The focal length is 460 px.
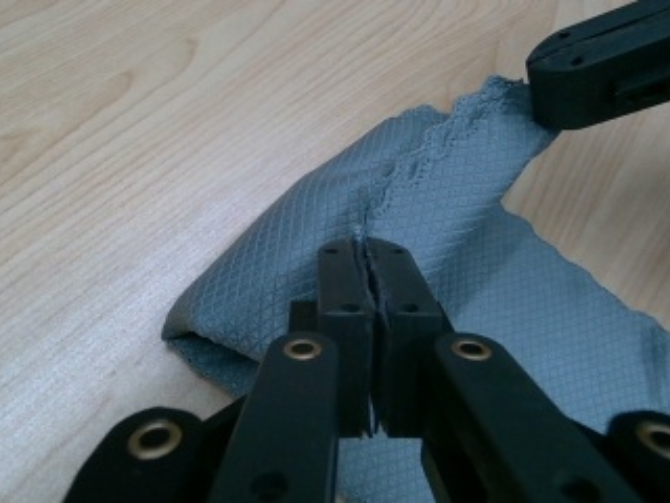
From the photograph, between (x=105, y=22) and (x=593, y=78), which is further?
(x=105, y=22)

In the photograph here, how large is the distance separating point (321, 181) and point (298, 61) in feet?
0.34

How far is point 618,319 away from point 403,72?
13.9 cm

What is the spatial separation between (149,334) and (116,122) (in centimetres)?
8.6

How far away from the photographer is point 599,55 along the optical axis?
12.0 centimetres

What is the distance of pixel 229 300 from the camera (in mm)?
101

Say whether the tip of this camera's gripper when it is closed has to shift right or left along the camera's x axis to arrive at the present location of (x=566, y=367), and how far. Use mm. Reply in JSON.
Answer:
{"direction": "right", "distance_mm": 71}

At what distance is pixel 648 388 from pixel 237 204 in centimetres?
15.2

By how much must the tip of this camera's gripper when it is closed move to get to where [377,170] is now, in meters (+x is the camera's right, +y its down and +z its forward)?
(0.007, -0.030, 0.014)

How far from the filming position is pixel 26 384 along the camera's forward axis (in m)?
0.12

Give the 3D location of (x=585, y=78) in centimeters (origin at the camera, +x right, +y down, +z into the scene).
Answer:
(6.6, -4.6, 12.2)

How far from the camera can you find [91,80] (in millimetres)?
175

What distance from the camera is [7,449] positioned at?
0.372 feet

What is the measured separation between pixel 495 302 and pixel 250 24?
0.540 feet

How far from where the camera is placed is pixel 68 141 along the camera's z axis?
16.0 centimetres

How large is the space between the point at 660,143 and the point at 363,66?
0.15 m

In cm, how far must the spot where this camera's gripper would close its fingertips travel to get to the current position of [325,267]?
2.4

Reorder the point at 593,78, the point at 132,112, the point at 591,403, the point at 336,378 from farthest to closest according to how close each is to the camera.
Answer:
the point at 132,112, the point at 591,403, the point at 593,78, the point at 336,378

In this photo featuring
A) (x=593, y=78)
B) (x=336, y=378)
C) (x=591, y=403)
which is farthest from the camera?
(x=591, y=403)

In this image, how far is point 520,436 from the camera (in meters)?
0.05

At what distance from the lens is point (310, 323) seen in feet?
0.28

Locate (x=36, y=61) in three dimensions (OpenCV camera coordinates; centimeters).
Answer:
(-11.9, -7.5, 17.4)

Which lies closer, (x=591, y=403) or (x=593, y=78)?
(x=593, y=78)

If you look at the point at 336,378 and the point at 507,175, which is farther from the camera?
the point at 507,175

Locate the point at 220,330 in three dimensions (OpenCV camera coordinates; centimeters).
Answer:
(-2.6, 1.8, 10.1)

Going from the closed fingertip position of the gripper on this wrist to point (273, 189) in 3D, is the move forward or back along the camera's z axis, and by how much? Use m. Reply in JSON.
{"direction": "forward", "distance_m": 0.055}

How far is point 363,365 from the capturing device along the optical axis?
0.249ft
